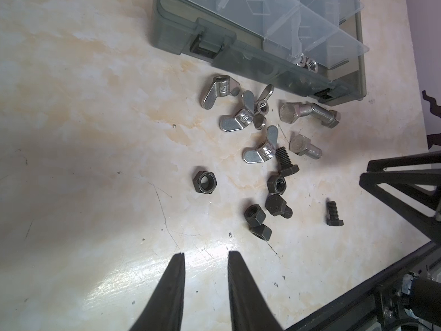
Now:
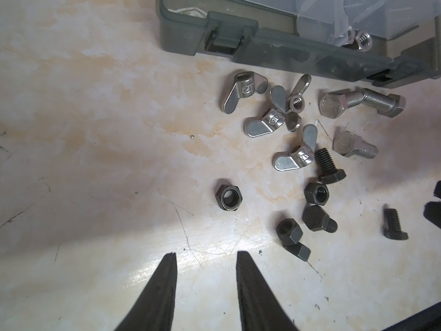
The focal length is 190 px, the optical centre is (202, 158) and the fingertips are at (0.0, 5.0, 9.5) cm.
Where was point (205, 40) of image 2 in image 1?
[190, 43]
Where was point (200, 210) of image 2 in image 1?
[179, 194]
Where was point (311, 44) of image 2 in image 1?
[275, 59]
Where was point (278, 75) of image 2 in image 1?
[248, 83]
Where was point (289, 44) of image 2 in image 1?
[258, 56]
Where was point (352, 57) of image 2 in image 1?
[304, 75]
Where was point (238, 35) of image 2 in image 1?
[219, 42]
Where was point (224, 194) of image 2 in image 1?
[201, 179]
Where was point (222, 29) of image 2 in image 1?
[207, 34]
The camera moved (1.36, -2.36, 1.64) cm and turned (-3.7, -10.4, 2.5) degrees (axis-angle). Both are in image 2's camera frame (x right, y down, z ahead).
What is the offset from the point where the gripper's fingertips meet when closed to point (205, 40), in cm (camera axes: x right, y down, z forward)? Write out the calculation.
Same point in image 1: (190, 43)
Lens distortion: small
Without the rotation = (190, 43) rotated by (3.7, 10.4, -2.5) degrees = (219, 25)
Shift in y = 25 - 40 = -15 px
Pixels from centre = 25 - 158 = -133 px
Depth = (focal length * move down - pixels from centre * move ahead) / shift = (190 * (-2.36) - (-133) * 1.64) / (-15) = (-448.4 - (-218.12)) / (-15) = -230.28 / (-15) = 15.4 cm
Right of the camera: about 0.2 cm
Down from the camera: about -9.0 cm
Offset = (right, down, depth) - fingertips = (0.2, -9.0, 15.4) - (0.0, 5.0, 9.5) = (0.2, -14.0, 5.9) cm
Between the fingers? no
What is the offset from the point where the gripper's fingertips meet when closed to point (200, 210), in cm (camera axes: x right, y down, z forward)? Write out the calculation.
Same point in image 1: (179, 194)
Lens distortion: small
Without the rotation = (179, 194) rotated by (3.7, 10.4, -2.5) degrees = (215, 181)
Shift in y = 181 - 210 = -29 px
Pixels from centre = 181 - 158 = 23 px
Depth = (focal length * move down - pixels from centre * move ahead) / shift = (190 * (-2.36) - 23 * 1.64) / (-29) = (-448.4 - 37.72) / (-29) = -486.12 / (-29) = 16.8 cm
Right of the camera: about -0.2 cm
Down from the camera: about 4.3 cm
Offset = (right, down, depth) - fingertips = (-0.2, 4.3, 16.8) - (0.0, 5.0, 9.5) = (-0.2, -0.7, 7.3) cm
Between the fingers? no
